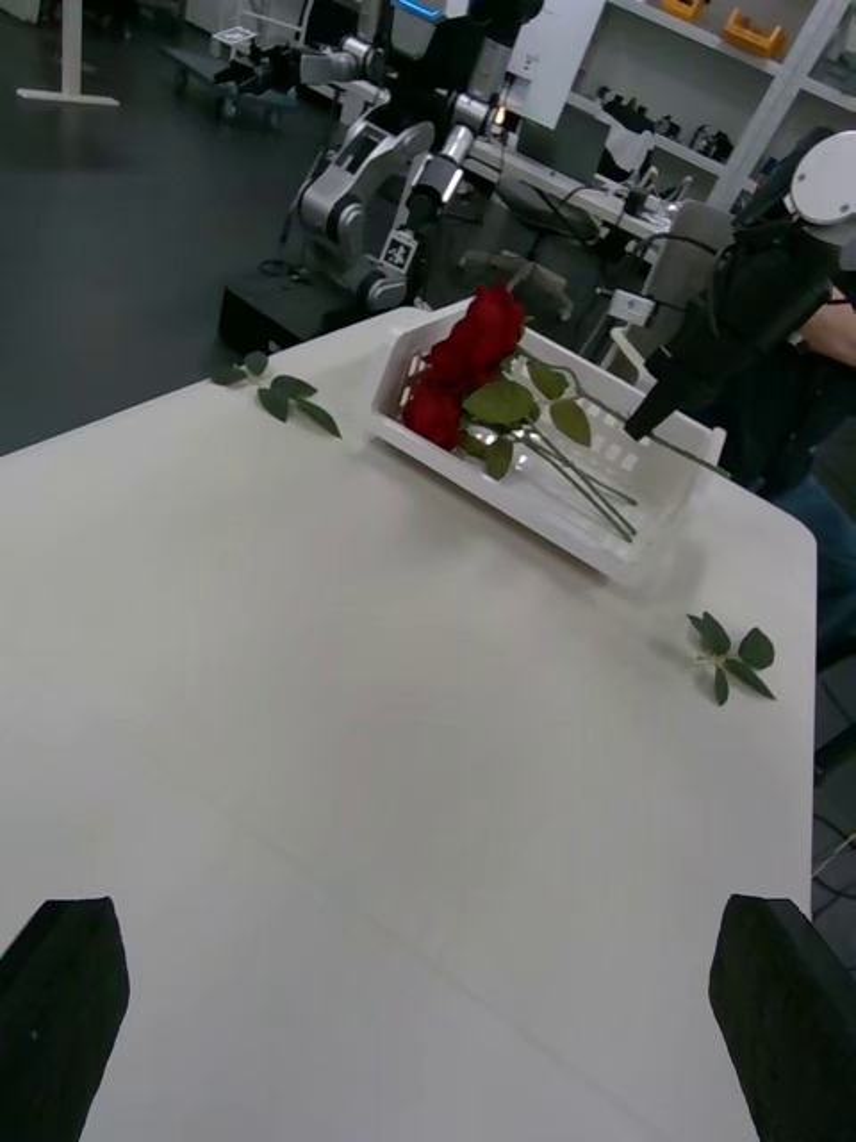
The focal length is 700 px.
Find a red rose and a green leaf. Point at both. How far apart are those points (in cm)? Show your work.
Red rose: at (436, 414), depth ≈ 75.0 cm
Green leaf: at (757, 648), depth ≈ 73.0 cm
Difference across the image ≈ 41.8 cm
Depth difference = 75.0 − 73.0 = 2.0 cm
Total distance = √(difference across the image² + depth difference²) = √(41.8² + 2.0²) = 41.8 cm
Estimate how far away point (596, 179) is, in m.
2.851
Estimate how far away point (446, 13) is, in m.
1.814
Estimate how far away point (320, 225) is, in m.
2.005
